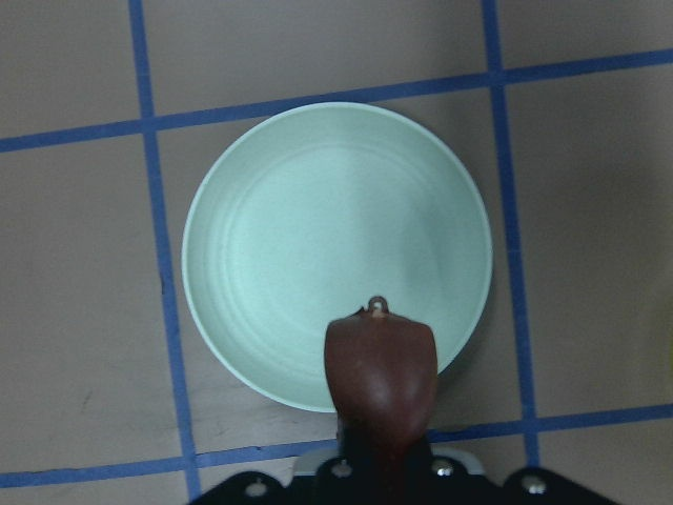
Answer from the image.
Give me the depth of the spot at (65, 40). 13.5 in
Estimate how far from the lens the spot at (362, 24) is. 13.1 in
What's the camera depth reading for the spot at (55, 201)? 13.6 in
